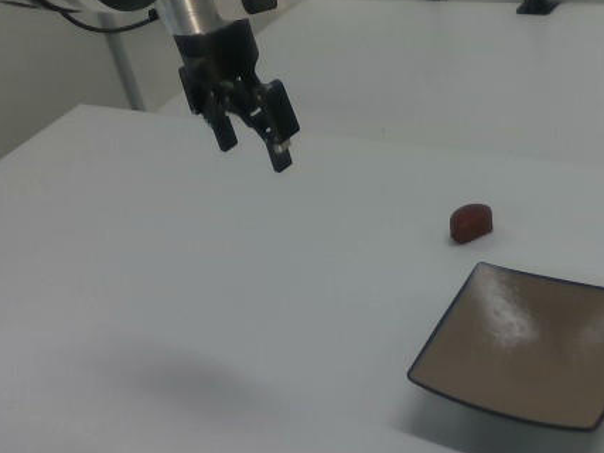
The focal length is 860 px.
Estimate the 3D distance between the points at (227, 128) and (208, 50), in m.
0.147
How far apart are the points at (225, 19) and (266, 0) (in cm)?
4.2
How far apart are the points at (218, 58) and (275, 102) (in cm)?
6.8
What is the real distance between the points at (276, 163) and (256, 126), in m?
0.046
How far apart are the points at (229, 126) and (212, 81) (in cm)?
12.0
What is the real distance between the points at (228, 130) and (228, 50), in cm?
14.8
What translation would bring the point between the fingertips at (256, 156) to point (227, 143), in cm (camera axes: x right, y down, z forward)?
-3.6, -1.5, 2.2
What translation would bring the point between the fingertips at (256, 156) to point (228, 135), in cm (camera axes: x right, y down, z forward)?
-3.4, -2.4, 2.1
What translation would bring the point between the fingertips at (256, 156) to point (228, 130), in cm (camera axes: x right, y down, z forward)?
-3.4, -2.9, 1.9
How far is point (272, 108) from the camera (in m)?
0.833
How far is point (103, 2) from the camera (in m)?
0.693
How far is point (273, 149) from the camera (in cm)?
87.7
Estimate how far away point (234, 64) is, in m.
0.829
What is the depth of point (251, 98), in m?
0.850
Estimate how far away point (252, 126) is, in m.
0.864
